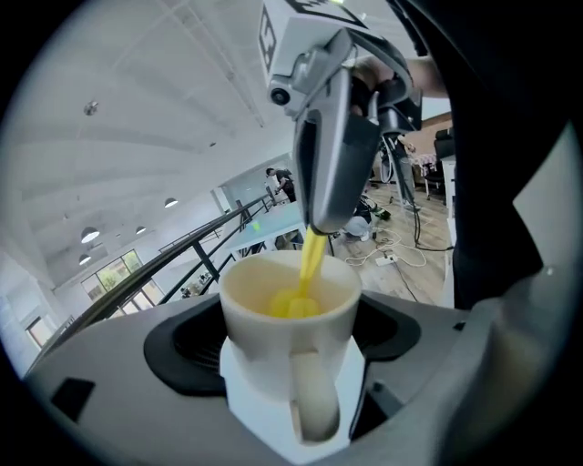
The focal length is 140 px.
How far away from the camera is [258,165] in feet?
16.129

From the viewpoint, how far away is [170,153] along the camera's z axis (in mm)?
3242

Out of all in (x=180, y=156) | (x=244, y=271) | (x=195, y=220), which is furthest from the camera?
(x=195, y=220)

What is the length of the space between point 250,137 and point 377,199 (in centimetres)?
472.9

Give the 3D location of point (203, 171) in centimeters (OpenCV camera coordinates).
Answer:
(-344.7, -227.4, 475.3)

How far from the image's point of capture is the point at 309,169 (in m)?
0.116

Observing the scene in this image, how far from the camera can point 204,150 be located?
439.2 cm

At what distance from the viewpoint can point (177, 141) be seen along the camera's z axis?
2962mm

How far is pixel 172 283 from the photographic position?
4.769 metres

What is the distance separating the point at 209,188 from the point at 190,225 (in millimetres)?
1958

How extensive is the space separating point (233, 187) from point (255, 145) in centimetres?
209.8

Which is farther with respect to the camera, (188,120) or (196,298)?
(188,120)

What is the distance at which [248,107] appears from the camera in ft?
9.426

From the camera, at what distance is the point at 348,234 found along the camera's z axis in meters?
2.130

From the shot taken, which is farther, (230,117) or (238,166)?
(238,166)

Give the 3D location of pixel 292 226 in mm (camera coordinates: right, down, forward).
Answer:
(28, -16, 1155)

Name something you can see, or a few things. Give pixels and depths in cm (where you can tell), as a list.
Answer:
- white cup (260,350)
- thin yellow brush (313,264): 10.9 cm

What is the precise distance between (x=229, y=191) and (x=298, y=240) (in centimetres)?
527.3
